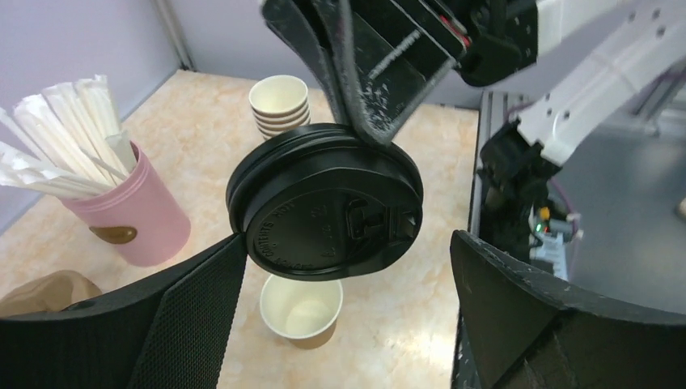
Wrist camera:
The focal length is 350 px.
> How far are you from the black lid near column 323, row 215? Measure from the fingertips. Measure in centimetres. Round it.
Looks like 2 centimetres.
